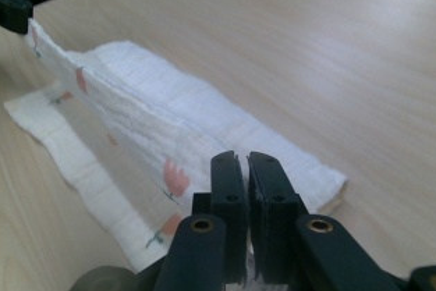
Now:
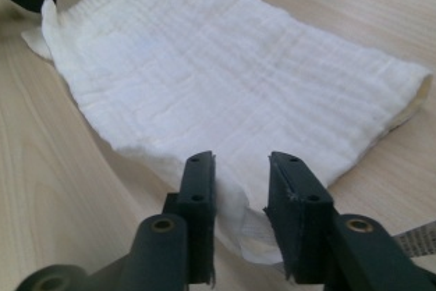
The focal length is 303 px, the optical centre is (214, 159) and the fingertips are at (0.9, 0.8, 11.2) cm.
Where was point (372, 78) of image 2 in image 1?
[310, 171]
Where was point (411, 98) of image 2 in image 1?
[336, 192]
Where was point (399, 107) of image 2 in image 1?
[328, 197]
